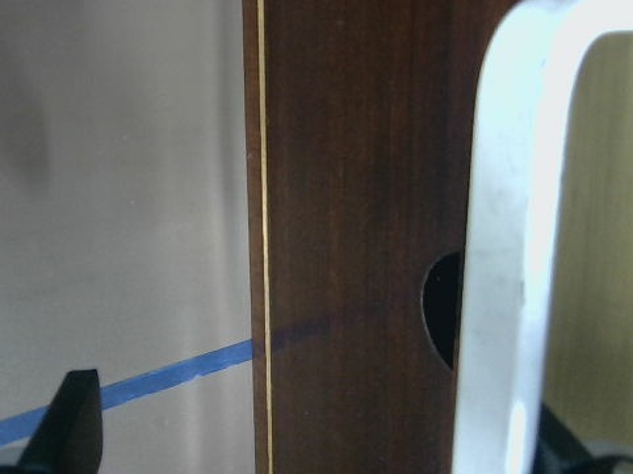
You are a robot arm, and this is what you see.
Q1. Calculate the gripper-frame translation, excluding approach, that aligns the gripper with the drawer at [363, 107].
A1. Right by 2.8cm, up by 7.1cm.

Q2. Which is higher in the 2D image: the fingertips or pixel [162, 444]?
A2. The fingertips.

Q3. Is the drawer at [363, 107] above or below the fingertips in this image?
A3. Above.

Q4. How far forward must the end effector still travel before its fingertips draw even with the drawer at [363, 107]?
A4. 4.0cm.

